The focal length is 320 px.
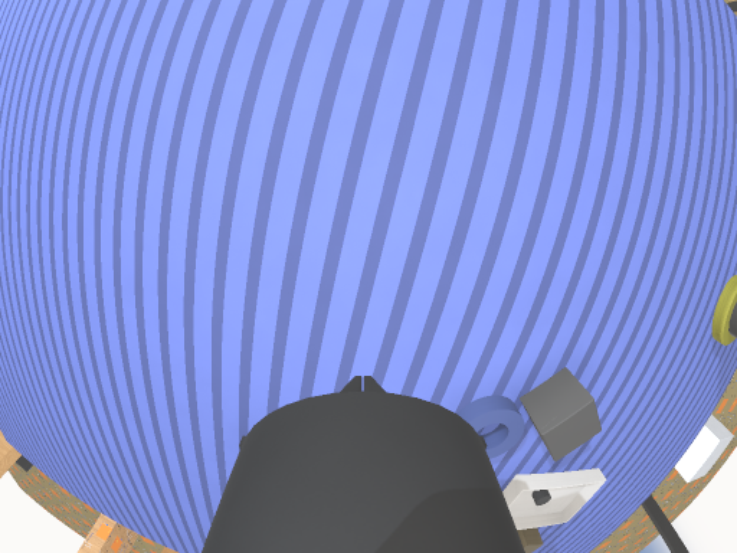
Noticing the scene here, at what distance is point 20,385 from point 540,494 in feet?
2.468

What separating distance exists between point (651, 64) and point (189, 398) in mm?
510

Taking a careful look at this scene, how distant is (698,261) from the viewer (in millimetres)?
205

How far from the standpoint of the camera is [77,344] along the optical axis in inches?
9.31

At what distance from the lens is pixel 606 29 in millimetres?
150

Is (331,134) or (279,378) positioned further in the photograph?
(279,378)

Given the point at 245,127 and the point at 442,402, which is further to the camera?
the point at 442,402

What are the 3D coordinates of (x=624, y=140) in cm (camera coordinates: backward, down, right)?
(-17.8, -10.6, 19.9)

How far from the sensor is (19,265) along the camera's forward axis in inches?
8.30

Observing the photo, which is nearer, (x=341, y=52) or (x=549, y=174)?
(x=341, y=52)

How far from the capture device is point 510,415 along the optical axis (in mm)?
226

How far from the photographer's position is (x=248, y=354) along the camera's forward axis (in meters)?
0.231

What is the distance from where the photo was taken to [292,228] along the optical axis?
0.203m

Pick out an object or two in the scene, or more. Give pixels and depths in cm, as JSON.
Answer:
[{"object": "cube", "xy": [562, 414], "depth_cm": 19.9}, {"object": "tray", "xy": [560, 497], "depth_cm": 29.7}]

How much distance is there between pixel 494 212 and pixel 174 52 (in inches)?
10.08

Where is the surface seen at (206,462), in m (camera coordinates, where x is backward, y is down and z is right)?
(-0.275, 0.201, -0.175)

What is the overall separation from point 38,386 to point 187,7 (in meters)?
0.504

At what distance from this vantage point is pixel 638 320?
0.223m
